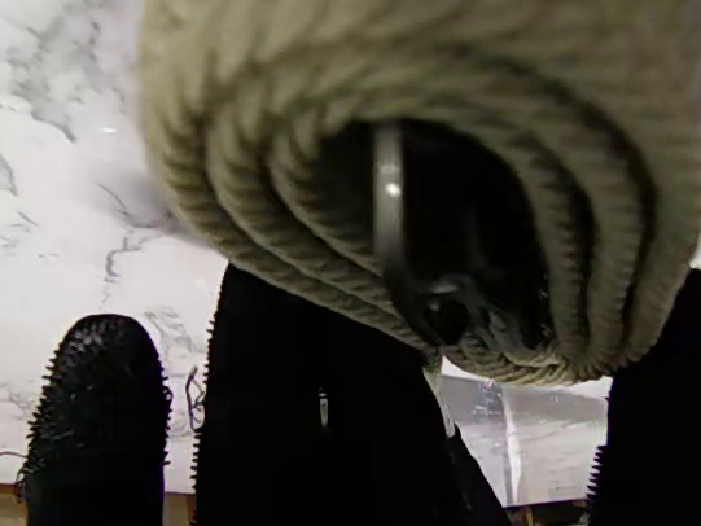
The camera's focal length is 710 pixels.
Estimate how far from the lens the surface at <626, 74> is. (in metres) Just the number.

0.062

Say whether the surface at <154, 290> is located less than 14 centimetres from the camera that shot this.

no

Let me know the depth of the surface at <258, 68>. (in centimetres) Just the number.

6.8

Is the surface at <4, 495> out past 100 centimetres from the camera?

no

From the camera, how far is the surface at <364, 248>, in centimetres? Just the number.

8.4

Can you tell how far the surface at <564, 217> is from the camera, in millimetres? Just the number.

73

